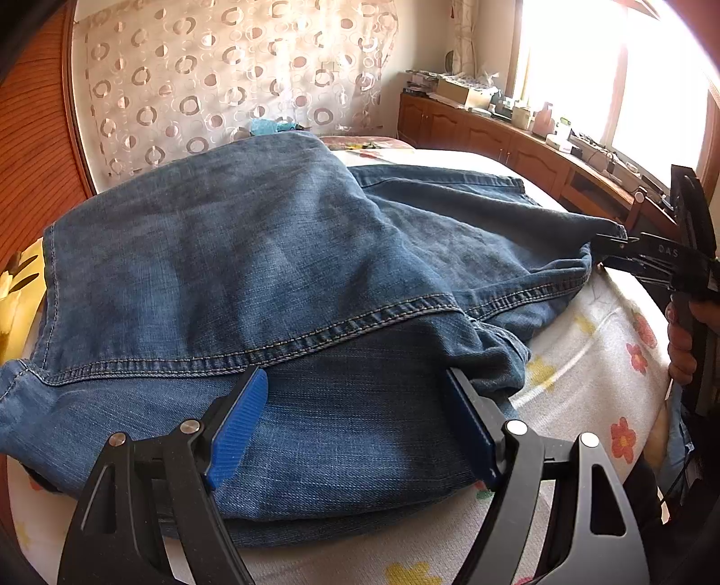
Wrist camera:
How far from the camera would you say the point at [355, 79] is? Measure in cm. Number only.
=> 149.3
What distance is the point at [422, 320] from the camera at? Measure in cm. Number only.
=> 10.8
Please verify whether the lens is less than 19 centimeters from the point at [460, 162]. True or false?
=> False.
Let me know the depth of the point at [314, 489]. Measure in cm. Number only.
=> 7.8
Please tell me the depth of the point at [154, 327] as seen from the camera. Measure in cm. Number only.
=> 11.0
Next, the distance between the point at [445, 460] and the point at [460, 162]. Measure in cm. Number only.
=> 41.1
